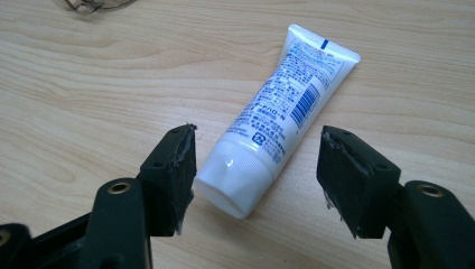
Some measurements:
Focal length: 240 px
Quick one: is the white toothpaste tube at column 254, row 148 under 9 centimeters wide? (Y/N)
Y

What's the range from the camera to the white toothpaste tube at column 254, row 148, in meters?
0.125 meters

